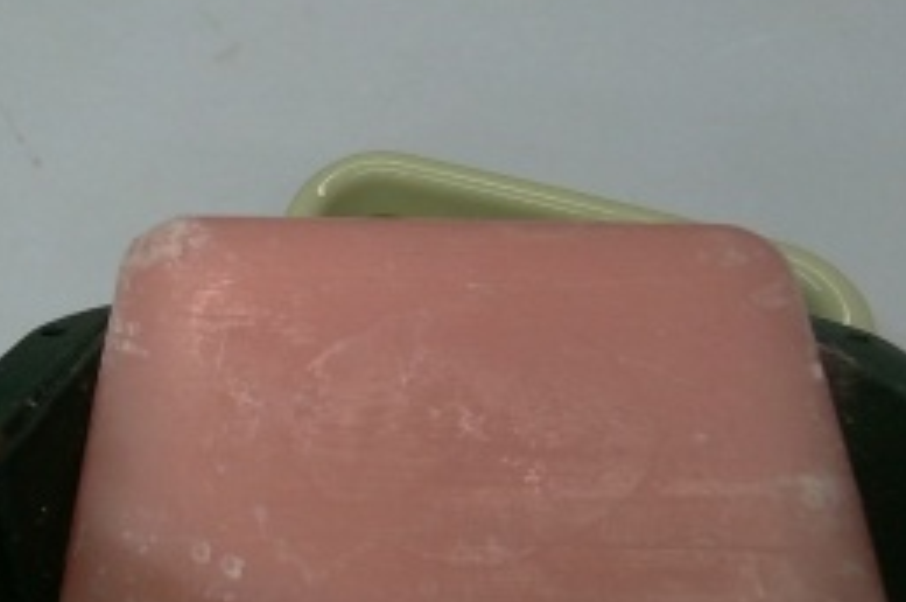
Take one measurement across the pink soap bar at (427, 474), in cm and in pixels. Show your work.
Actual size ≈ 7.1 cm
Edges: (87, 471), (853, 478)
Size in the image = √((853 − 87)² + (478 − 471)²) = 766 px
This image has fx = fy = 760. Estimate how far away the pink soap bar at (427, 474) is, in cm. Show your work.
Depth = focal length × actual size / size in the image = 760 × 7.1 / 766 = 7.0 cm
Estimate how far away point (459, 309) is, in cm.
7.6
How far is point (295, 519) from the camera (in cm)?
6.7
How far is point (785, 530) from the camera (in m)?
0.066
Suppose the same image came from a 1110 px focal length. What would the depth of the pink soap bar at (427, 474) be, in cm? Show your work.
Depth = focal length × actual size / size in the image = 1110 × 7.1 / 766 = 10.3 cm
